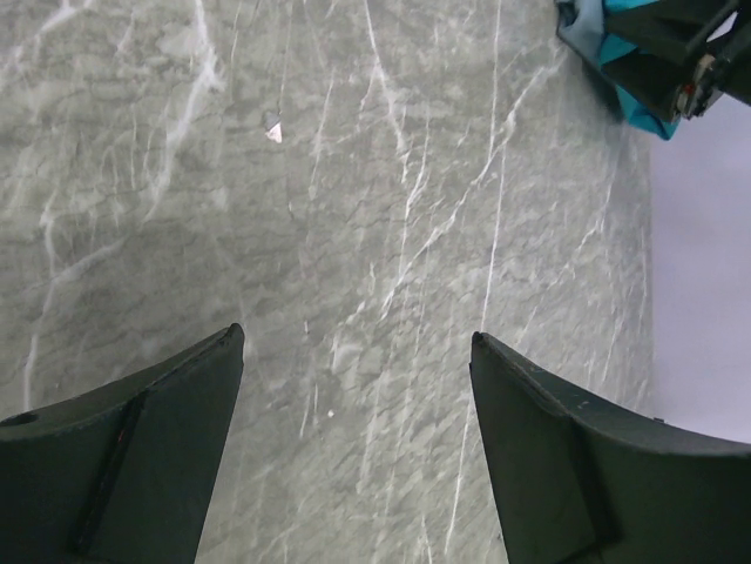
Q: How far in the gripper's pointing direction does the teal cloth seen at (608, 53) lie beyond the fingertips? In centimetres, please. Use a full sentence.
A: Depth-wise, along the approach, the teal cloth seen at (608, 53) lies in front of the fingers by 37.4 cm.
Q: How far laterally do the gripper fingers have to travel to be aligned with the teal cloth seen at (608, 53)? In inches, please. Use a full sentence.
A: With respect to the gripper tips, the lateral displacement of the teal cloth seen at (608, 53) is 9.0 in right.
